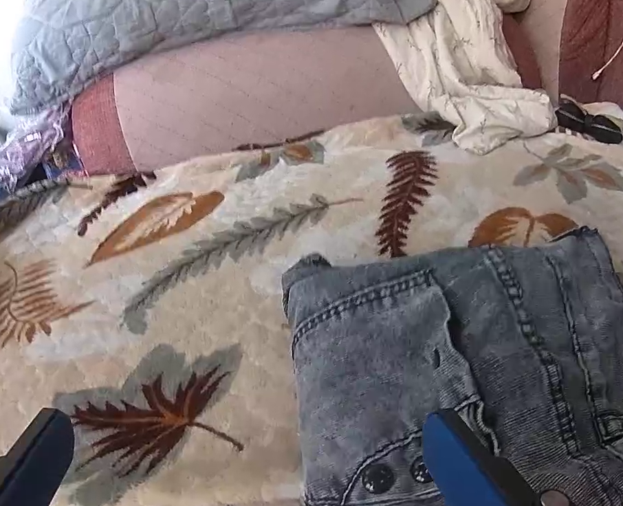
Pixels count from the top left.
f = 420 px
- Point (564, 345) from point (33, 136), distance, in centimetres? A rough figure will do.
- 74cm
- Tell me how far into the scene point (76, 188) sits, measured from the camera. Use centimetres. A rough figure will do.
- 54cm
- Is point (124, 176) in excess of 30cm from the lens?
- Yes
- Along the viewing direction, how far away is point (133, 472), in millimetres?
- 216mm
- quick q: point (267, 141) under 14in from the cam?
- No
